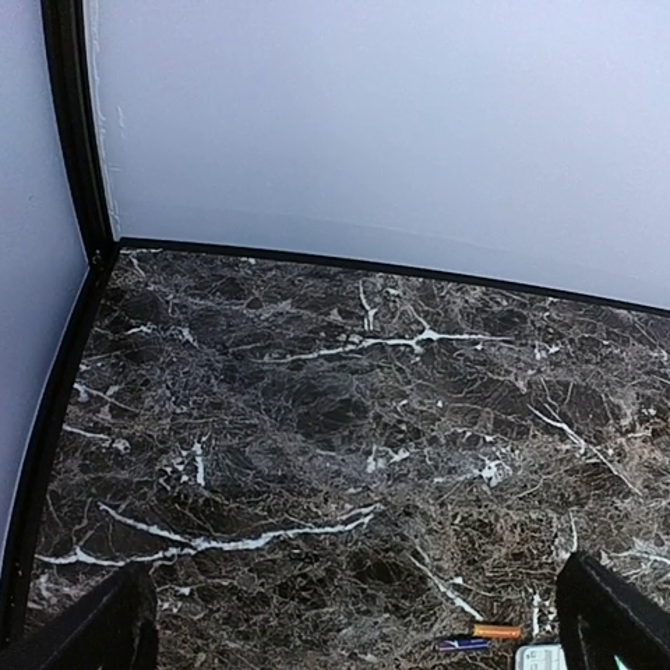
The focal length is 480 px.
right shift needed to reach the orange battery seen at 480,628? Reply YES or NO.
YES.
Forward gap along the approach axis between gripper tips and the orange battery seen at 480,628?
Approx. 142mm.
